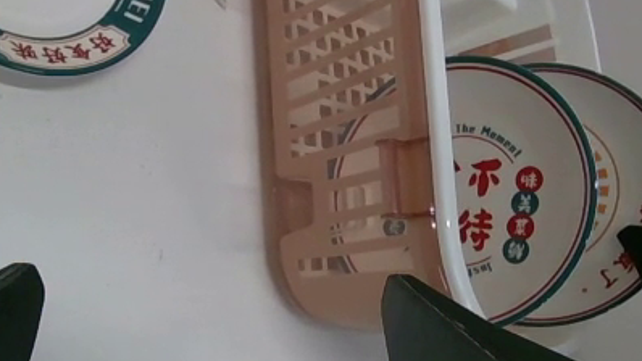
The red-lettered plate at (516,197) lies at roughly 43.3 cm from the camera.
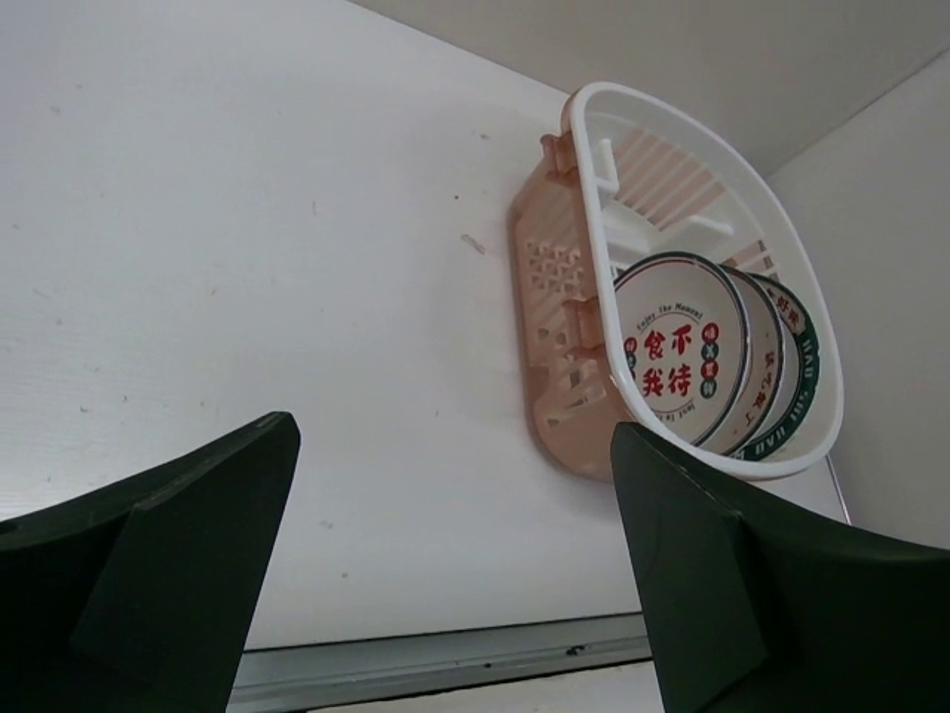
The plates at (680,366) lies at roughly 52.9 cm from the camera.
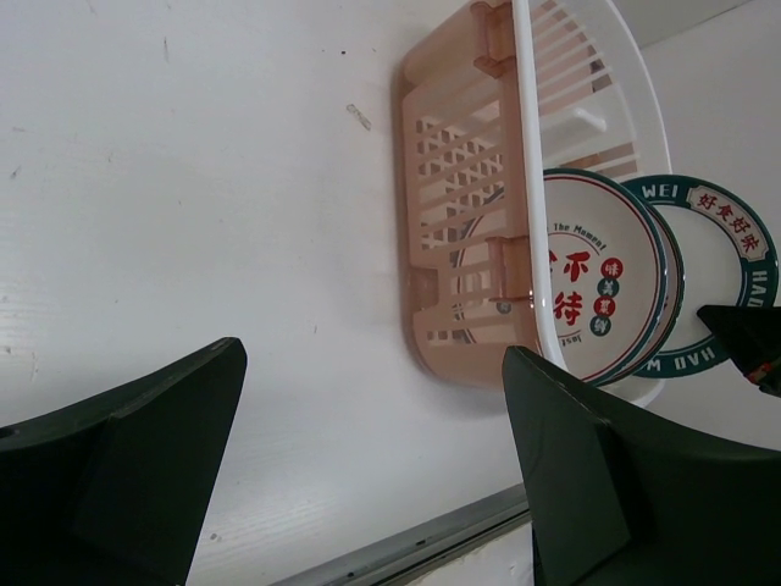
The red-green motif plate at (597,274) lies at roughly 41.0 cm from the camera.
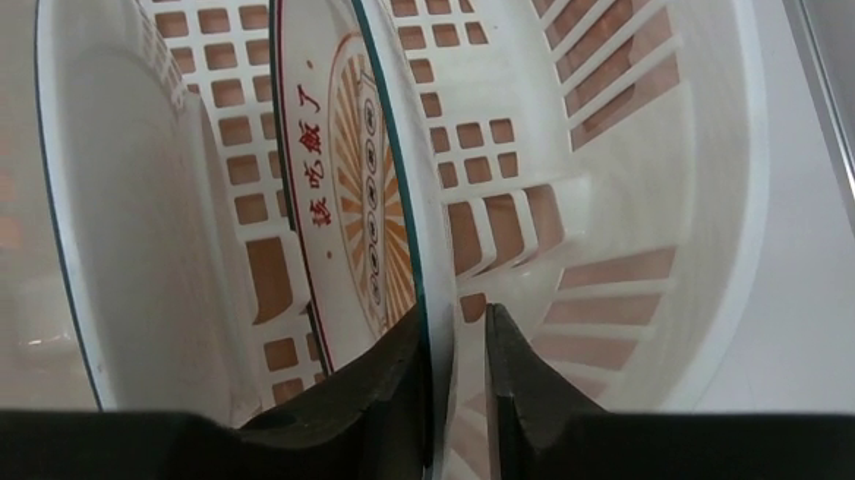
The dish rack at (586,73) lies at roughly 31.7 cm from the camera.
